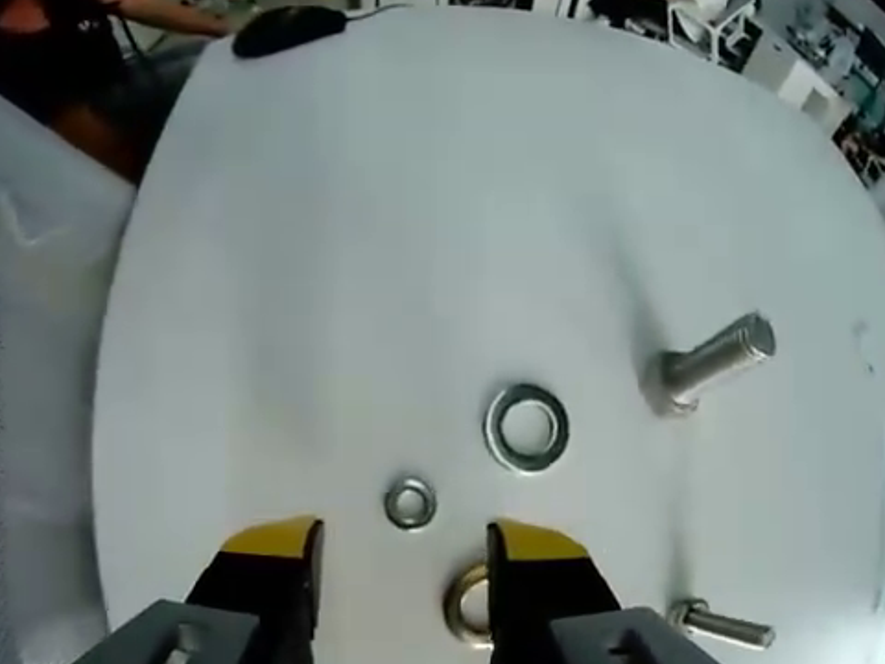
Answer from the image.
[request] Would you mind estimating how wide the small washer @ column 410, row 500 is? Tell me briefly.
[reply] I'd say 1.9 centimeters.
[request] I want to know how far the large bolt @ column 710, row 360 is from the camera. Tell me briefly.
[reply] Looks like 10.9 centimeters.
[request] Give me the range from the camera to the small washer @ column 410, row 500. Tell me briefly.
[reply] Approximately 13.9 centimeters.
